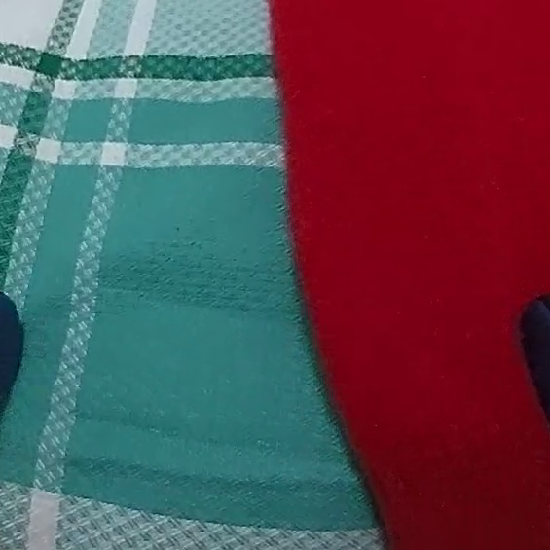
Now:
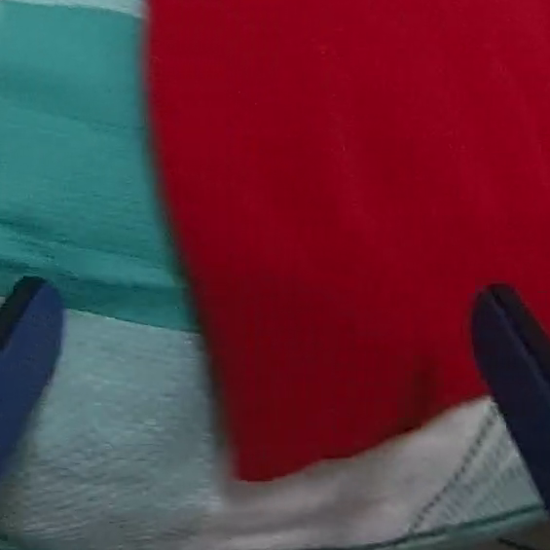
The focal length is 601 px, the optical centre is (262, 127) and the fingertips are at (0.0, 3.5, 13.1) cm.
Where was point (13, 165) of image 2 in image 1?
[149, 362]
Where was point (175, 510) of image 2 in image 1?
out of view
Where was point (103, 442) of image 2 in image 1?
out of view
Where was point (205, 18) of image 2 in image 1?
[354, 146]
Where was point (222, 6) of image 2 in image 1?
[372, 127]
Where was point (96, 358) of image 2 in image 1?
out of view
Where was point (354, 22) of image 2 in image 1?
[536, 106]
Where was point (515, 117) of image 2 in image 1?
out of view
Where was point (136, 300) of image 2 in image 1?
[302, 500]
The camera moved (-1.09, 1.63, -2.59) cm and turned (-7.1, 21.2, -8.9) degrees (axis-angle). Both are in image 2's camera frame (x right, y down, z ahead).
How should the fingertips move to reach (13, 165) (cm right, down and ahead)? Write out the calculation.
Match in image 1: (149, 362)
Lens distortion: large, but it has little effect on this depth
With the camera's turn undone = (149, 362) rotated by (7.1, -21.2, 8.9) degrees = (-136, 269)
Disparity in x = -136 - 13 = -149 px
Pixels from centre = -136 - 262 = -398 px
Depth = (focal length · move right - pixels from centre · move ahead) / disparity = (601 · (-1.09) - (-398) · (-2.59)) / (-149) = (-655.09 - 1030.82) / (-149) = -1685.91 / (-149) = 11.3 cm
Right of the camera ≈ -5.0 cm
Down from the camera ≈ 0.8 cm
Offset = (right, down, depth) - fingertips = (-5.0, 0.8, 11.3) - (0.0, 3.5, 13.1) = (-5.0, -2.7, -1.8) cm
Is that point where the fingertips would close? no
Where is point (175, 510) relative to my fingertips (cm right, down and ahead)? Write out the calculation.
Match in image 1: out of view, so can't triangulate
Depth ≈ 11.5 cm
Right of the camera ≈ -2.0 cm
Down from the camera ≈ 8.7 cm
Offset = (right, down, depth) - fingertips = (-2.0, 8.7, 11.5) - (0.0, 3.5, 13.1) = (-2.0, 5.2, -1.6) cm
Is that point where the fingertips would close? no
